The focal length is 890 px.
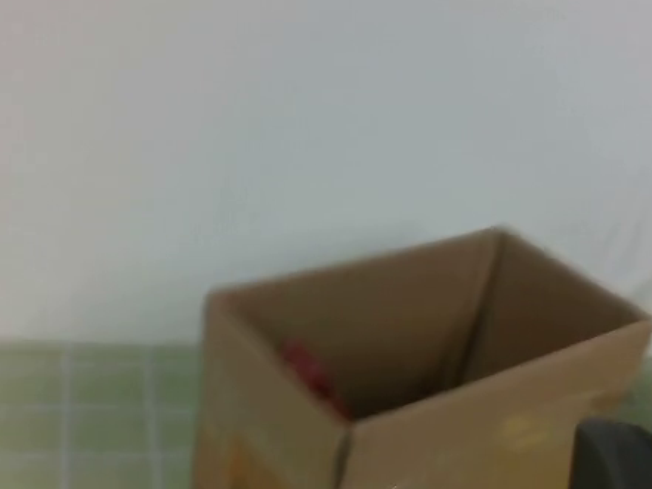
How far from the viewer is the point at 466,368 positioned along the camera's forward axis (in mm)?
530

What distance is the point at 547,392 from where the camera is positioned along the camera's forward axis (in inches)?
16.13

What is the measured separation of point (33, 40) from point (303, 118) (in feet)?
0.489

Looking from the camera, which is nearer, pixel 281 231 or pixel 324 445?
pixel 324 445

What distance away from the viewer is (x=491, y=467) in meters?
0.415

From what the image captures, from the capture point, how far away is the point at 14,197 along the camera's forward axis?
0.507 meters

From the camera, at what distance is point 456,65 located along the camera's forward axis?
0.516m

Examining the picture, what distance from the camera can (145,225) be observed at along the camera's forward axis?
532 millimetres

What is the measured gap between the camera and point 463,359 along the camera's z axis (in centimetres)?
53.2

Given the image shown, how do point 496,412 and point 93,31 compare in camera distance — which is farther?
point 93,31

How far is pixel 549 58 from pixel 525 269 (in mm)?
127

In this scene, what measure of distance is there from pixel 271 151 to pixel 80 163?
0.352 feet

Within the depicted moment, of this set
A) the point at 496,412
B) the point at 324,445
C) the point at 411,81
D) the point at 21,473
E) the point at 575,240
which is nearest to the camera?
the point at 324,445

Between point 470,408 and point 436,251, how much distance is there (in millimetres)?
121

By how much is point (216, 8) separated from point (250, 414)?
0.218 m

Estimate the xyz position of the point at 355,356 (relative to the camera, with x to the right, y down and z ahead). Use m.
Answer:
(0.016, 0.060, 0.477)

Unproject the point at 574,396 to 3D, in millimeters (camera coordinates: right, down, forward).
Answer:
(119, 73, 430)

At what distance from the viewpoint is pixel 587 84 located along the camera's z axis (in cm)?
53.8

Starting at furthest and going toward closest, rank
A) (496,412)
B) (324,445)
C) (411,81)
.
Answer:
(411,81) > (496,412) > (324,445)

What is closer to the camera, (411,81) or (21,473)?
(21,473)

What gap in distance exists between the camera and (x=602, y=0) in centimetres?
51.2

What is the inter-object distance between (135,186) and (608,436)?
1.446 ft

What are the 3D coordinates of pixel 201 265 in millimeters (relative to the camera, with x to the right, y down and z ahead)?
(-77, 13, 554)
